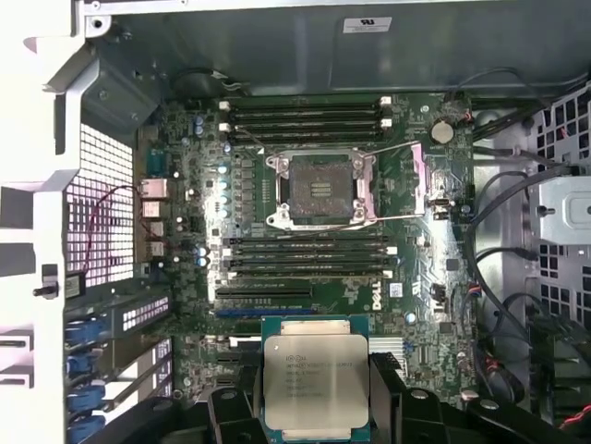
Q1. How far is the point at (562, 417) from where the picture was taken (m)? Format: JSON
A1. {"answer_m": 0.260}

Q2. Relative to the cpu at pixel (316, 379), how far back does the point at (484, 367) sit (m)? Format: JSON
A2. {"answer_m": 0.189}

Q3. how far away is the motherboard at pixel (434, 268) from the camera in this shot
Use m. Format: JSON
A3. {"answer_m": 0.341}

Q4. camera to the point at (5, 115) distance pls
Use m. Format: JSON
A4. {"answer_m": 0.379}

Q5. From this vantage point, how far off is the point at (562, 222) (m)? Format: JSON
A5. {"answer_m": 0.257}

Q6. Check whether the distance from the camera to the point at (488, 187) exceeds 0.8 m. Format: JSON
A6. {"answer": false}

